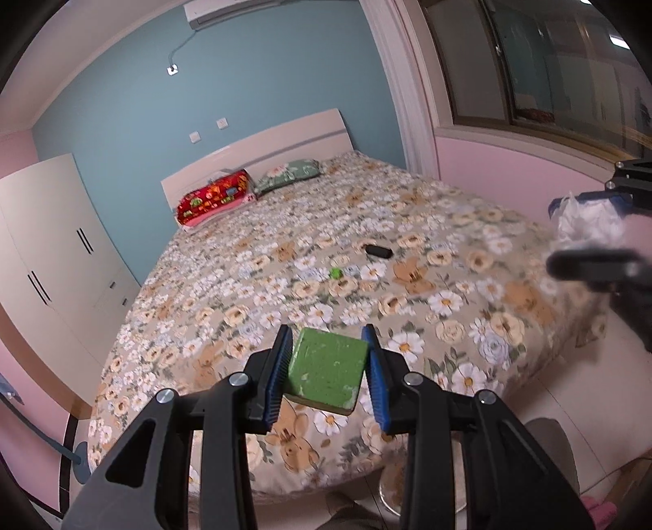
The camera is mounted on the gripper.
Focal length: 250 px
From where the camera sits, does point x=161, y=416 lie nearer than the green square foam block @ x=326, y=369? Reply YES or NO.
YES
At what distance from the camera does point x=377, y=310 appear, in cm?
58.1
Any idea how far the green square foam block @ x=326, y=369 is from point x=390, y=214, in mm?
947
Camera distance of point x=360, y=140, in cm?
212.7
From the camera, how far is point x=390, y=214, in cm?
96.5
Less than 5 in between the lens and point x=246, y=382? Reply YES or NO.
YES
